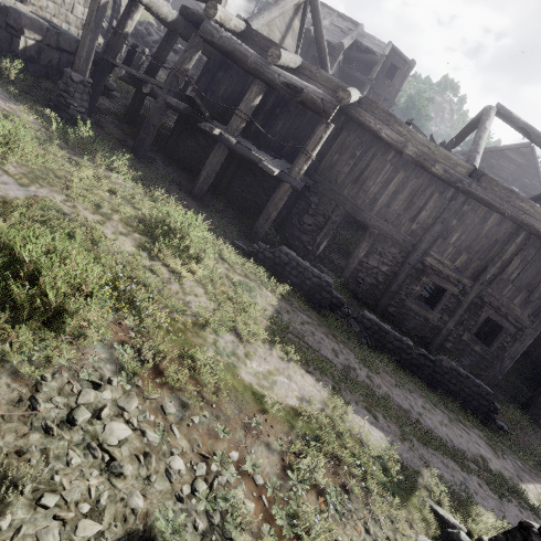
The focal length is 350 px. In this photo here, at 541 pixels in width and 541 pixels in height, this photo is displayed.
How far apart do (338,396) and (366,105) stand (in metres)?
9.85

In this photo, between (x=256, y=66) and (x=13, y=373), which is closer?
(x=13, y=373)

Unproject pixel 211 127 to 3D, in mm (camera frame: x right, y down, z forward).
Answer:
(-1658, -3971, 10201)

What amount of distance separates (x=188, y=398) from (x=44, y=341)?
5.99ft

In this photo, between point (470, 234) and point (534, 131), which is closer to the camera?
point (470, 234)

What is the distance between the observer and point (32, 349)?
12.6ft

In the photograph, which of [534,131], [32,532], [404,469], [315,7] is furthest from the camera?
[315,7]

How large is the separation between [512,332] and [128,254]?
13006mm

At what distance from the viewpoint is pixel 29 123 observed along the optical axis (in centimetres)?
828

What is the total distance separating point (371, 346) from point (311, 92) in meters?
7.35

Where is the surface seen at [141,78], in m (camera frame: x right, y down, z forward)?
(-3.97, -5.86, 11.29)

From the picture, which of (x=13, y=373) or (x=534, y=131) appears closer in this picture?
(x=13, y=373)

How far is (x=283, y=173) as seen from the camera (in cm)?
1089

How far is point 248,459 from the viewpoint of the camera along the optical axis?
166 inches

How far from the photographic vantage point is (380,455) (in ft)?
18.5

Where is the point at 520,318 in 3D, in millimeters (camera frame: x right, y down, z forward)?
(8804, 1728, 12403)

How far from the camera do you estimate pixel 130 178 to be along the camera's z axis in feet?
31.7

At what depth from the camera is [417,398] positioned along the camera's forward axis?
28.0 feet

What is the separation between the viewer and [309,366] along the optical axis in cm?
687

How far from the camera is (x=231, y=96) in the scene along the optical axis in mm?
12933

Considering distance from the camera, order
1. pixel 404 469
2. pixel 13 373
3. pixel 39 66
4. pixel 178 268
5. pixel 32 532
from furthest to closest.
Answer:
pixel 39 66
pixel 178 268
pixel 404 469
pixel 13 373
pixel 32 532

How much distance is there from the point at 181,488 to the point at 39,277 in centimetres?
296

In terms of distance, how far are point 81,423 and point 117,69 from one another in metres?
11.0
